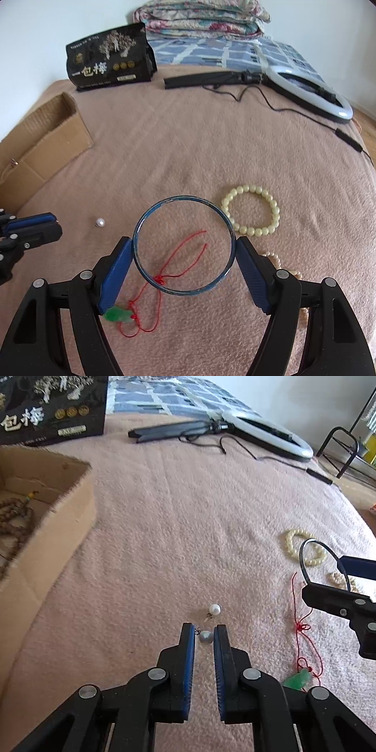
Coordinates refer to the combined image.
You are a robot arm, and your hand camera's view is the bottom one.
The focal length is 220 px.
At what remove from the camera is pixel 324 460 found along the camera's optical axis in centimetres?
155.8

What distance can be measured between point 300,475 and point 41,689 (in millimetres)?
494

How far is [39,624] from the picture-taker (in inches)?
5.37

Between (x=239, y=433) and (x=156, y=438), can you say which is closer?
(x=156, y=438)

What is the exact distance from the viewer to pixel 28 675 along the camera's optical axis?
113 millimetres

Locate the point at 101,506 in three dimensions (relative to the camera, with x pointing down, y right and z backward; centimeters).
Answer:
(-6.0, -9.0, -21.6)

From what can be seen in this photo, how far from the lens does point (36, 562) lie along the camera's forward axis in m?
0.119

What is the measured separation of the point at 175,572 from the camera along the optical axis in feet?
0.622

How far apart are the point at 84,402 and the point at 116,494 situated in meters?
0.199

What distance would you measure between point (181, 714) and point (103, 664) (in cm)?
9.1

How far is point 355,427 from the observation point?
4.212 feet

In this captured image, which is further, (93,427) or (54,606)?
(93,427)

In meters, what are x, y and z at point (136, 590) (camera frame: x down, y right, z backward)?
(0.020, -0.041, -0.172)

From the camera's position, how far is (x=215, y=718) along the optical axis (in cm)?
12.7

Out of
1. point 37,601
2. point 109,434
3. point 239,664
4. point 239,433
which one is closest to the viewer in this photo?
point 239,664

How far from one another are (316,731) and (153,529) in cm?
20.1

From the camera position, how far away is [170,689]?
73mm
